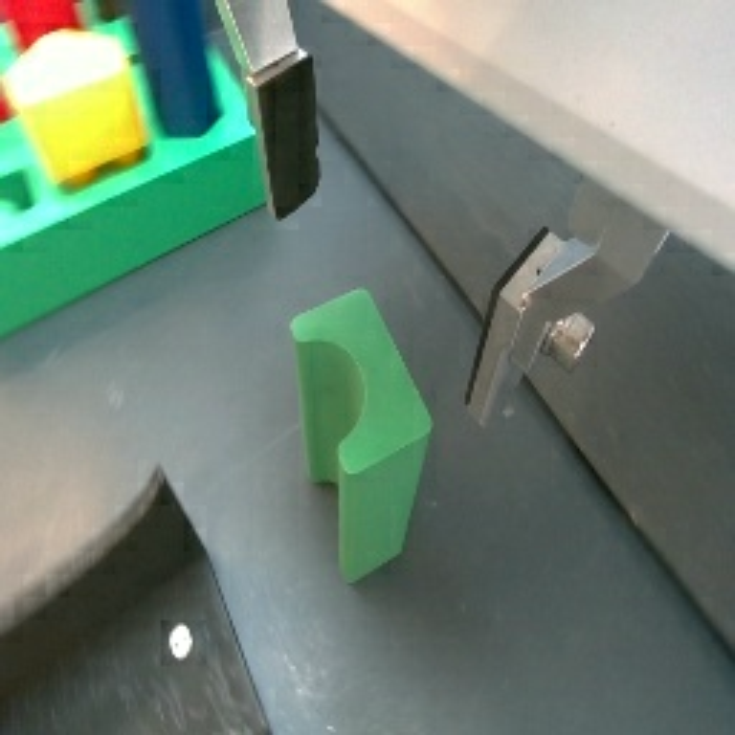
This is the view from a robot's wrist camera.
Operator: The surface at (546, 518) nearer to the lens than the surface at (259, 216)? Return a boolean.
Robot: True
Operator: What distance is the surface at (41, 630) from the camera at? Round it.
Robot: Roughly 7 inches.
Operator: Say the depth of the surface at (328, 153). Round it.
Robot: Roughly 16 inches.
Operator: Straight-line distance, the surface at (259, 216) to the surface at (546, 518)? Round it.
Robot: Roughly 11 inches.
Operator: How distant is the surface at (595, 78) from the surface at (449, 182)? Round it.
Robot: Roughly 11 inches.
Operator: closest to cam between the surface at (595, 78) and the surface at (449, 182)?
Robot: The surface at (595, 78).
